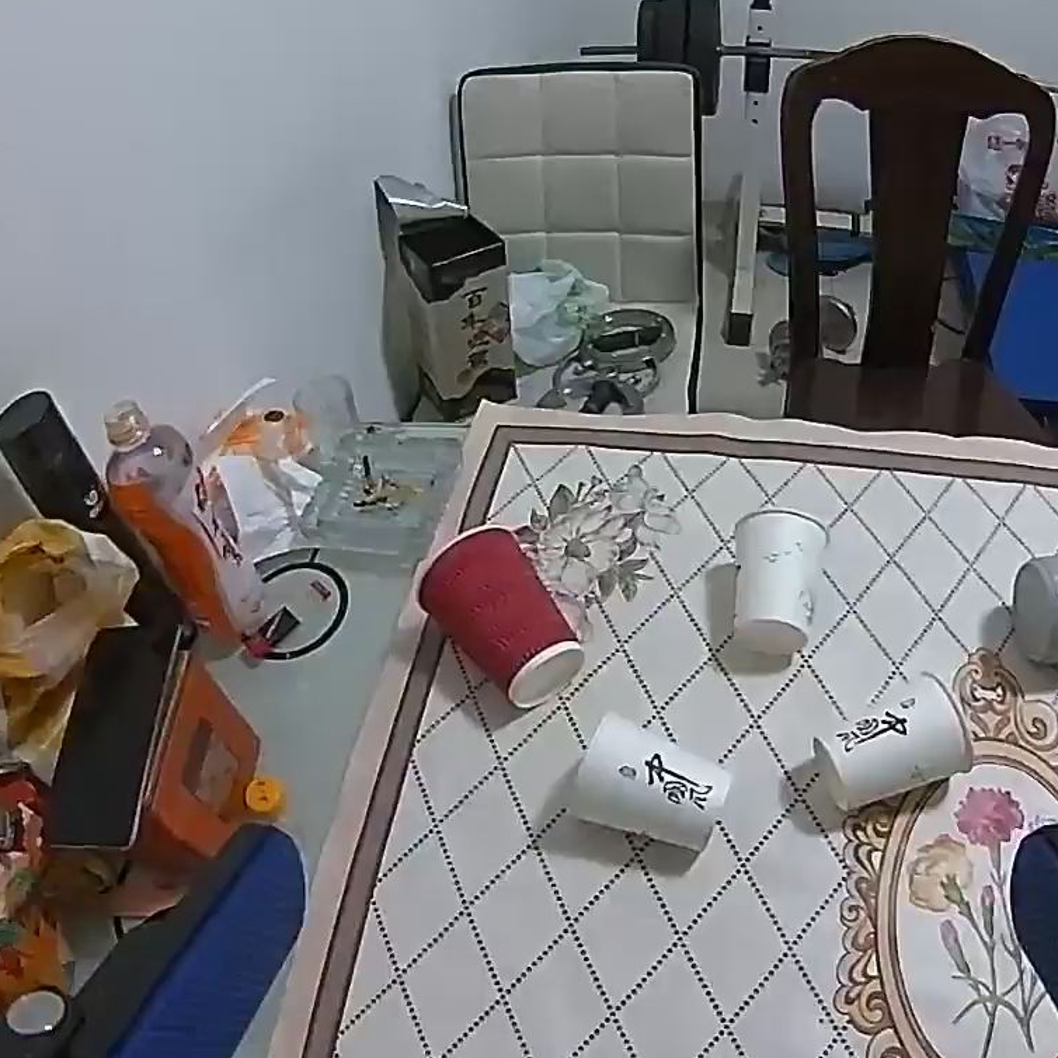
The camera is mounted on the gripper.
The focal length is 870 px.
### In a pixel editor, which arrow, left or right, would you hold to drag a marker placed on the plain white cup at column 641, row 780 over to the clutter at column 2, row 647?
left

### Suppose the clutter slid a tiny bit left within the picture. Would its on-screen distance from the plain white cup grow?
yes

